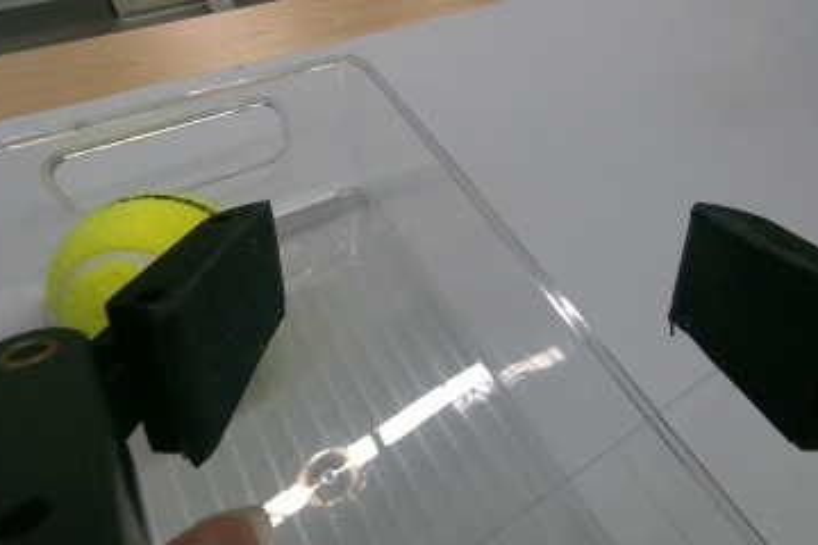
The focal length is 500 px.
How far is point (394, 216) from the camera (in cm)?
24.6
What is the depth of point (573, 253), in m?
0.249
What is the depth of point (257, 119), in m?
0.249
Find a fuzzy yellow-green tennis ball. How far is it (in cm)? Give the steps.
Pixel: (128, 232)
Edge pixels: (51, 316), (169, 193)
Span in the image = √((169 − 51)² + (316 − 193)²) = 170 px
Real span ≈ 5.2 cm
Distance = focal length × real span / span in the image = 500 × 5.2 / 170 = 15.3 cm
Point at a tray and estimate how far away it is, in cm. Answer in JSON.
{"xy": [412, 437], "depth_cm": 18.8}
